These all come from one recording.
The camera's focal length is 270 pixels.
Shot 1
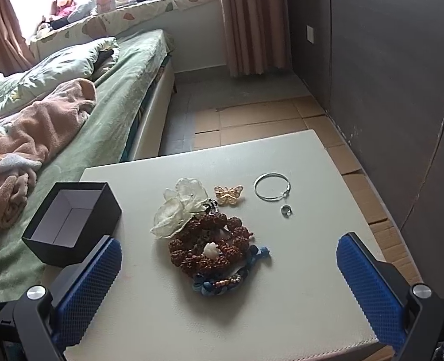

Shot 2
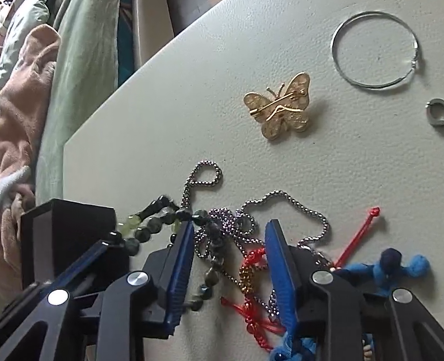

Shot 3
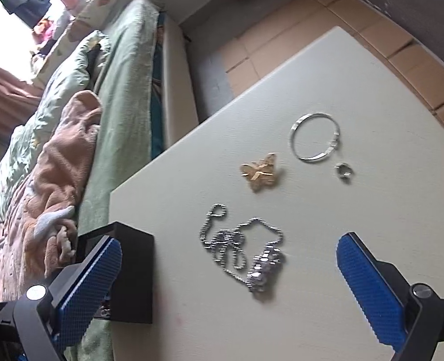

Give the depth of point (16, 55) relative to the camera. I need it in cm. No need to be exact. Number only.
168
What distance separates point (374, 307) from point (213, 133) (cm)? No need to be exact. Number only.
30
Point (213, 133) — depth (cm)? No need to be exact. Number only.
35
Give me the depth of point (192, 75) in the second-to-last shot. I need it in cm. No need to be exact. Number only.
19
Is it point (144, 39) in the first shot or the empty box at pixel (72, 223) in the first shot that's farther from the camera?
point (144, 39) in the first shot
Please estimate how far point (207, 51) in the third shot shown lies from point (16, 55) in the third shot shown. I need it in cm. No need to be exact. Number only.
179
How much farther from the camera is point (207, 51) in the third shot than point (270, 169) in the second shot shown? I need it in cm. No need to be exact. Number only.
122
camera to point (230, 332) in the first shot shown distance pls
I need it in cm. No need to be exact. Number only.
24
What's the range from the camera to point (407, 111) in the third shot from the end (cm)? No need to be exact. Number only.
62
